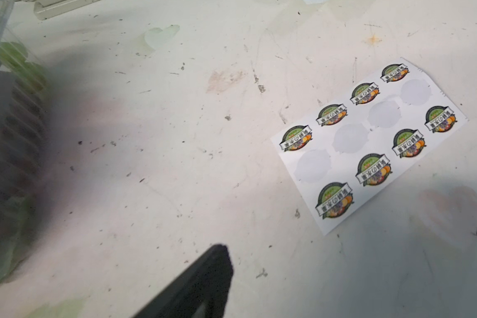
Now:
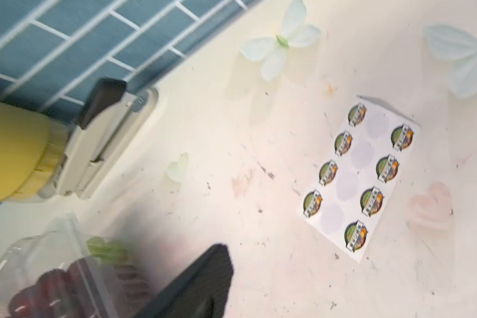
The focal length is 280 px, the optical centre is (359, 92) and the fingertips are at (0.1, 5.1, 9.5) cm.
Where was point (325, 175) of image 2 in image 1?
[327, 116]
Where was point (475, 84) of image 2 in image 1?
out of view
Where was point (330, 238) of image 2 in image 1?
[299, 188]
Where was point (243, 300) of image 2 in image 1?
[146, 207]
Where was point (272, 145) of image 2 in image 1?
[279, 60]
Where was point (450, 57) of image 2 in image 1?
out of view
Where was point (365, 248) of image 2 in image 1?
[340, 221]
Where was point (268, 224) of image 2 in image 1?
[229, 137]
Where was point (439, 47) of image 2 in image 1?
out of view
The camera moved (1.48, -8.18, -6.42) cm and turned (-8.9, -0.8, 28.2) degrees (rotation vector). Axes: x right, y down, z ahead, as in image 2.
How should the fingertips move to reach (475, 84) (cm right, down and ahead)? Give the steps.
In image 1: out of view, so can't triangulate
Depth ≈ 26.3 cm
Right of the camera = (x - centre x) × depth / focal length = (475 - 359) × 26.3 / 280 = 10.9 cm
Down from the camera = (y - centre y) × depth / focal length = (84 - 92) × 26.3 / 280 = -0.8 cm
From the fingertips = (right, down, depth) - fingertips = (10.9, -0.8, 26.3) - (0.1, 5.1, 9.5) = (10.8, -5.9, 16.8) cm
Between the fingers? no
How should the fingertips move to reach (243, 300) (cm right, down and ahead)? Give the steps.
In image 1: (146, 207)
Lens distortion: small, but non-square pixels can throw off triangulation
Depth ≈ 25.5 cm
Right of the camera ≈ -10.6 cm
Down from the camera ≈ 17.6 cm
From the fingertips = (right, down, depth) - fingertips = (-10.6, 17.6, 25.5) - (0.1, 5.1, 9.5) = (-10.7, 12.5, 16.0) cm
Between the fingers? no
